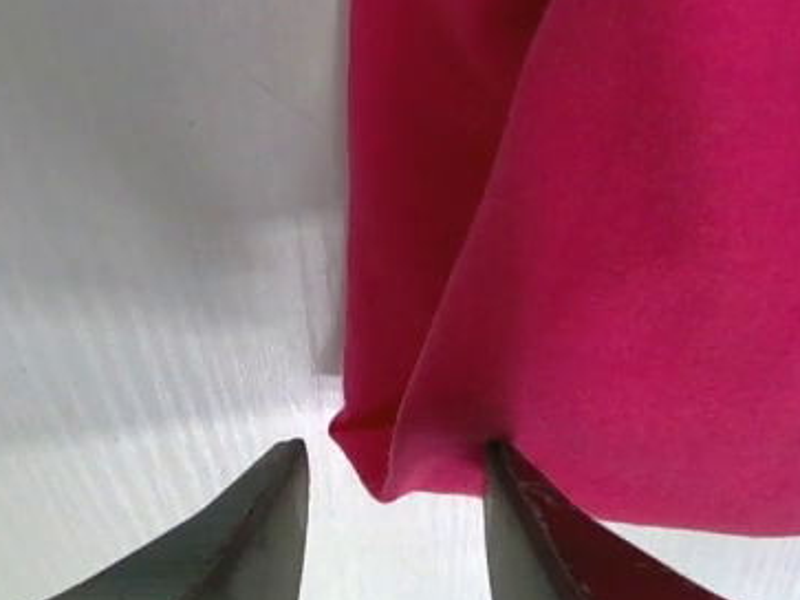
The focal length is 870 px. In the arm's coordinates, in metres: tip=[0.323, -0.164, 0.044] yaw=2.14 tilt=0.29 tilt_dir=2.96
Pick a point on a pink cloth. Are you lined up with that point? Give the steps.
Pink cloth: at (728, 113)
Going straight down, the gripper lands at: (395, 459)
Error right in the image ≈ 0.043 m
Error up in the image ≈ 0.063 m
Image right, in the arm's axes = (cos(yaw), sin(yaw)) = (cos(2.14), sin(2.14)) = (-0.539, 0.842)
Image up, in the arm's axes = (-sin(yaw), cos(yaw)) = (-0.842, -0.539)
Move = error right × image right + error up × image up = 0.043 × (-0.539, 0.842) + 0.063 × (-0.842, -0.539) = (-0.076, 0.002) m
New position = tip + move = (0.323, -0.164) + (-0.076, 0.002) = (0.247, -0.162) m
Length of the move = √((-0.076)² + 0.002²) = 0.076 m
Lined up (within 0.02 m)? 0.076 ≥ 0.02, so no
